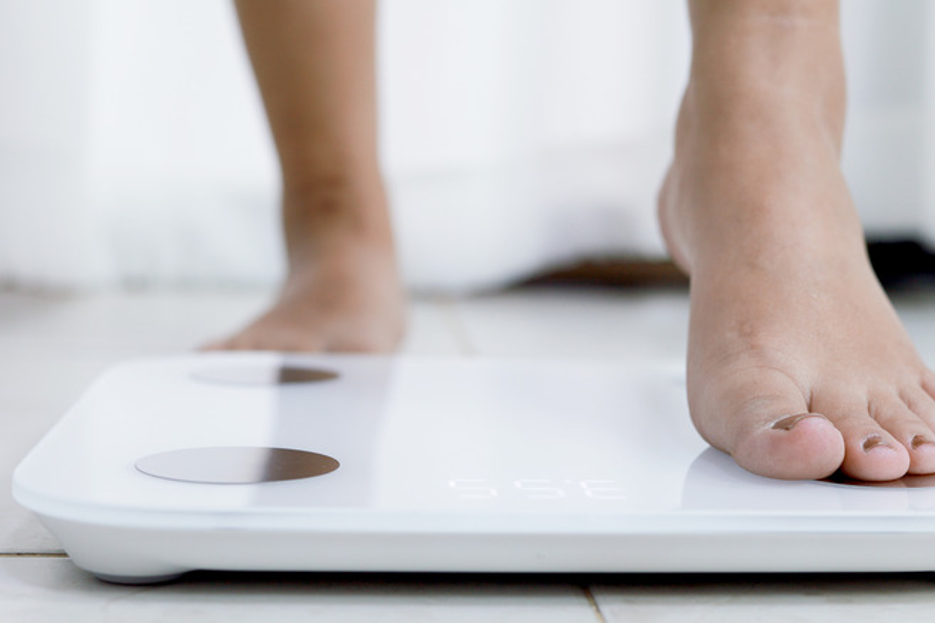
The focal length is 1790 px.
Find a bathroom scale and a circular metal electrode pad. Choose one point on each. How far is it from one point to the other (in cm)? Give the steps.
Bathroom scale: at (491, 481), depth: about 48.4 cm
Circular metal electrode pad: at (236, 465), depth: about 49.1 cm
Gap across the image: about 7.0 cm
Depth gap = 49.1 - 48.4 = 0.7 cm
Straight-line distance = sqrt(gap across the image^2 + depth gap^2) = sqrt(7.0^2 + 0.7^2) = 7.0 cm
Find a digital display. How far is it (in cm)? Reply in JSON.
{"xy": [537, 488], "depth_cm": 47.9}
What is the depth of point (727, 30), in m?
0.644
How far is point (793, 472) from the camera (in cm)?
49.7
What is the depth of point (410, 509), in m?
0.448
